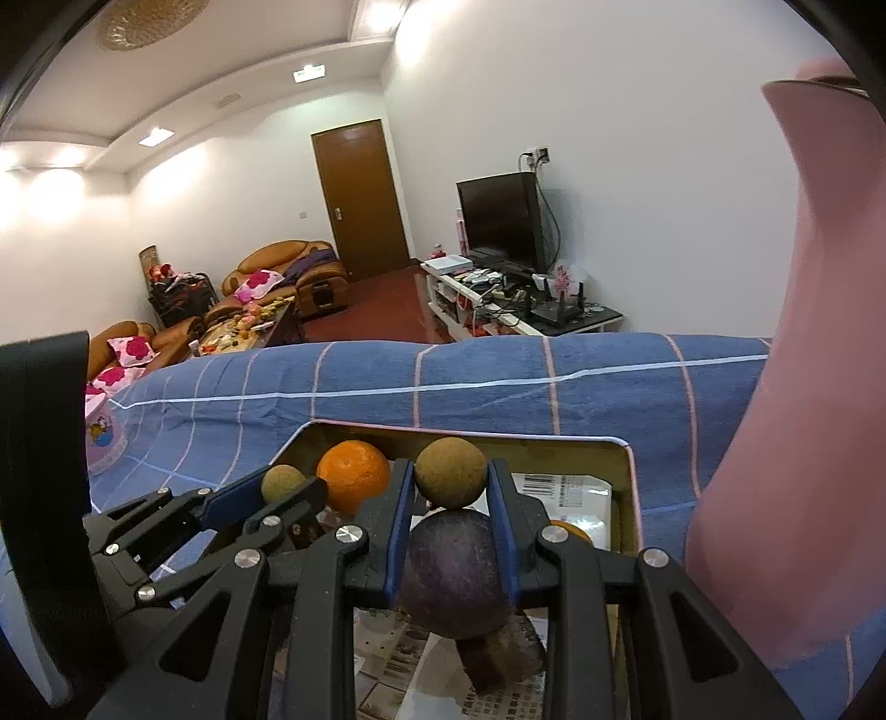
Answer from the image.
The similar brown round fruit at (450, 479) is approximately 0.025 m in width.
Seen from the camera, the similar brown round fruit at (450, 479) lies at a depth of 0.107 m.
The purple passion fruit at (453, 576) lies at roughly 0.091 m from the camera.
